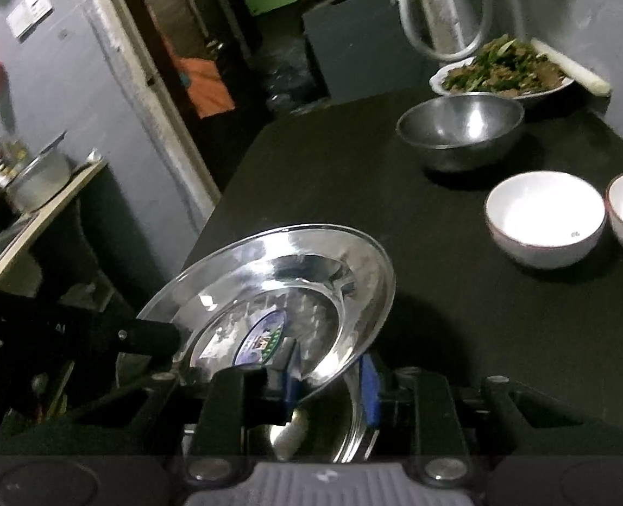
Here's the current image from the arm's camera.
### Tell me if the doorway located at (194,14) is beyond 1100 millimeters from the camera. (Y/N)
Y

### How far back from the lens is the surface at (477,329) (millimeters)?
around 236 millimeters

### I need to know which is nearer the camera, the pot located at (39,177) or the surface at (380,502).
the surface at (380,502)

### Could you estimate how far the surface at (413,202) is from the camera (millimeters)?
around 363 millimeters

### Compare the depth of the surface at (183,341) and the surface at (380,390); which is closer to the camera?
the surface at (380,390)

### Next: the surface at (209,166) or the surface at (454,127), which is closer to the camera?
the surface at (454,127)

